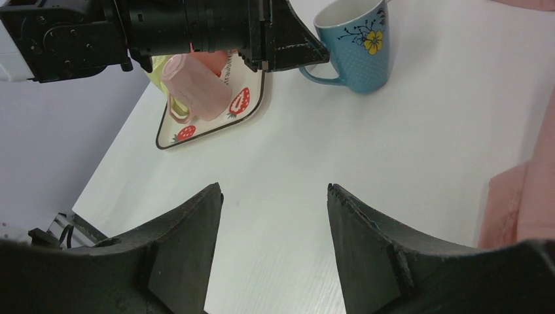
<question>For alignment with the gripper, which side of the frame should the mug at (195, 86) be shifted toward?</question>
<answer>right</answer>
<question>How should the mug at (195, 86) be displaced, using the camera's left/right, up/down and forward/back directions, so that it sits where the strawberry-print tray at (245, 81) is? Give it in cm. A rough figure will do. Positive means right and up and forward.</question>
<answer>8, 3, 6</answer>
